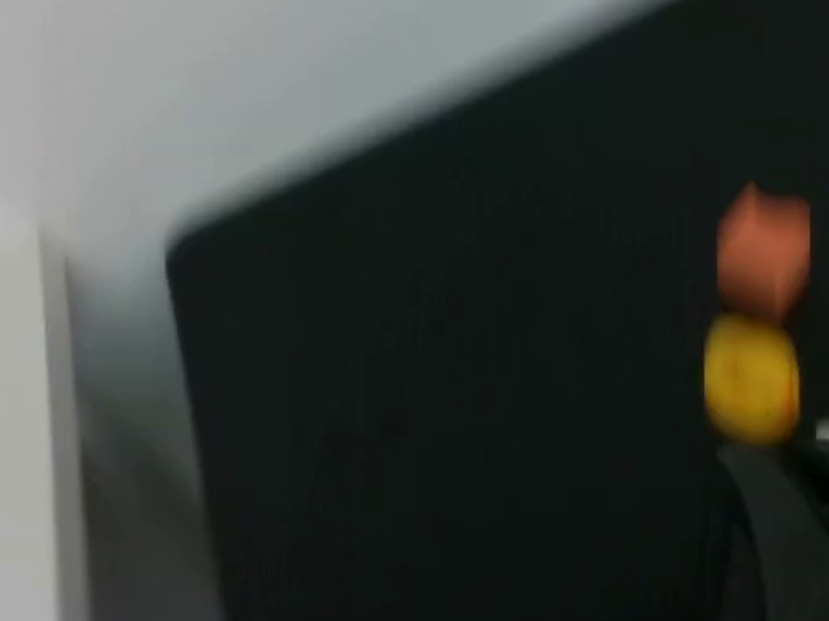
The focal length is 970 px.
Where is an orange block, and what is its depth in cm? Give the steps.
Location: (764, 241)
Edges: (717, 237), (809, 267)
Apparent span = sqrt((809 - 717)**2 + (267 - 237)**2) = 97 px
Actual span ~ 5.6 cm
Distance from the camera = focal length * actual span / apparent span = 970 * 5.6 / 97 = 56.0 cm
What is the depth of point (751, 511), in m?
0.097
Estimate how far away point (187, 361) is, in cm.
70.4
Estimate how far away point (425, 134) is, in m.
0.785
